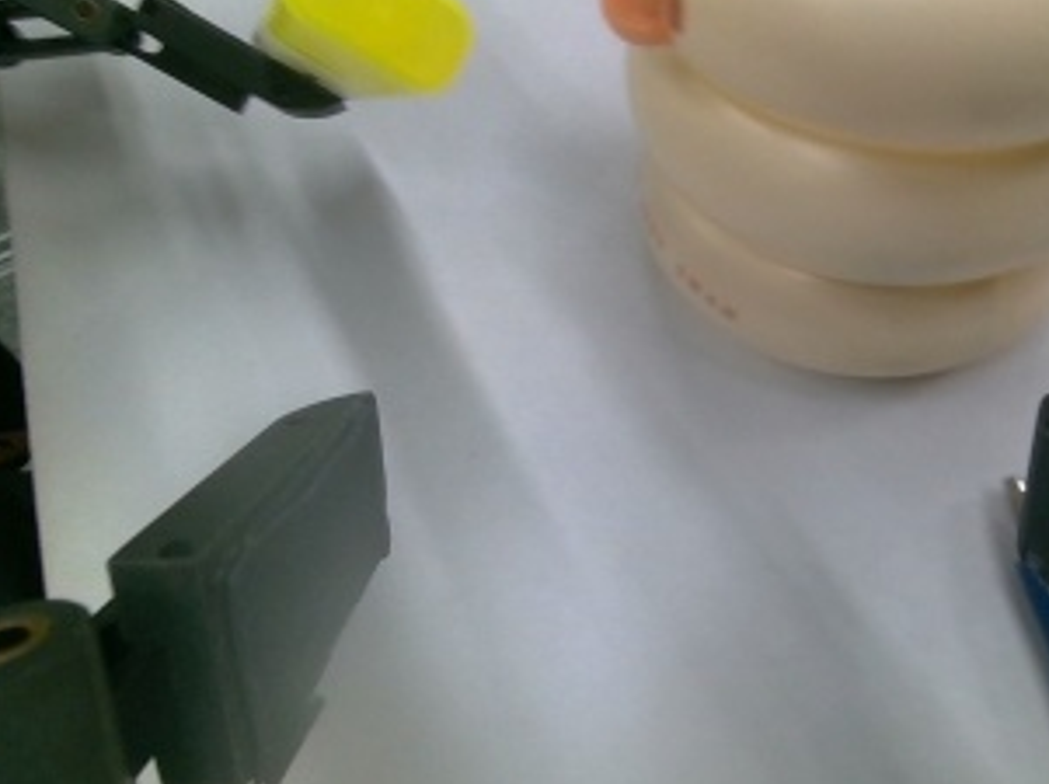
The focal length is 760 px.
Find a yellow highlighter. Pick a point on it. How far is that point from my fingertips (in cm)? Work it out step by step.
Where the fingertips would meet: at (692, 423), depth ≈ 11.2 cm
Yellow highlighter: at (364, 26), depth ≈ 12.7 cm
Ahead = object depth − fingertip depth = 12.7 − 11.2 = 1.5 cm
Right of the fingertips ≈ -5.4 cm
Down from the fingertips ≈ -6.6 cm
Distance = √(ahead² + right² + down²) = √(1.5² + (-5.4)² + (-6.6)²) = 8.7 cm
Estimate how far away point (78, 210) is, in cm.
21.6
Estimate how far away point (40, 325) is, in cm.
19.5
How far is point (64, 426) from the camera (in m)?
0.179
